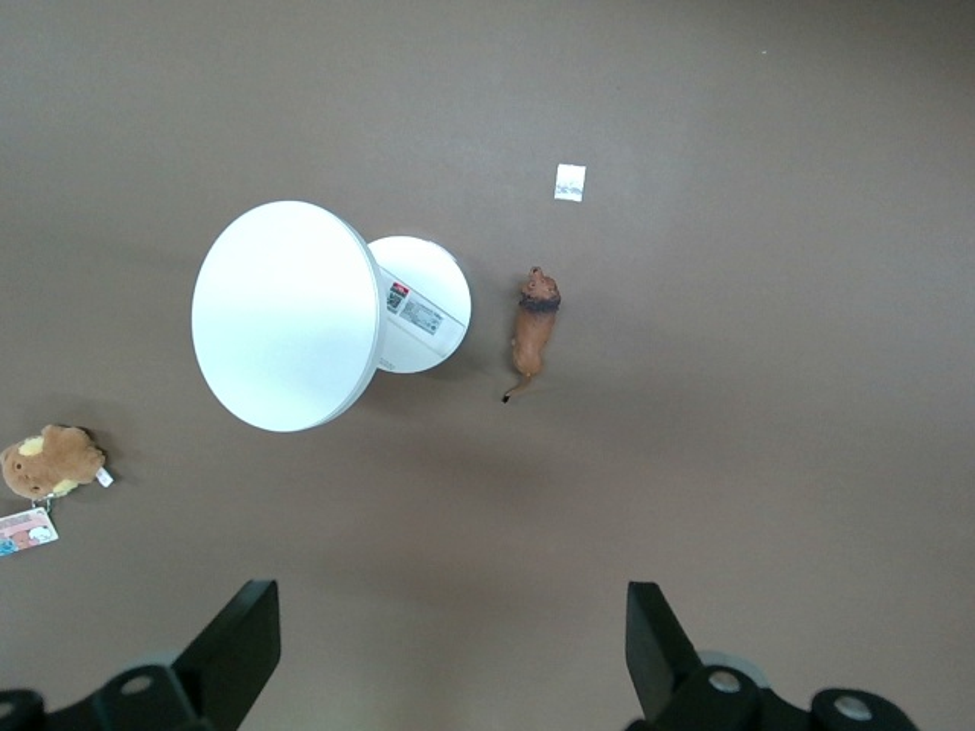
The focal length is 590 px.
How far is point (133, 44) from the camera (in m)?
0.492
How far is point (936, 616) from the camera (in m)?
0.603
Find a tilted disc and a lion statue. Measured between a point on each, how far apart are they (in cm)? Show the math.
Tilted disc: at (285, 317), depth: about 29.0 cm
Lion statue: at (529, 334), depth: about 48.9 cm
Difference in the image plane: about 13.2 cm
Depth difference = 48.9 - 29.0 = 19.9 cm
Distance = sqrt(difference in the image plane^2 + depth difference^2) = sqrt(13.2^2 + 19.9^2) = 23.9 cm
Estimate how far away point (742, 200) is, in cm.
51.9
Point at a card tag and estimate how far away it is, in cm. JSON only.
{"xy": [26, 530], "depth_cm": 58.1}
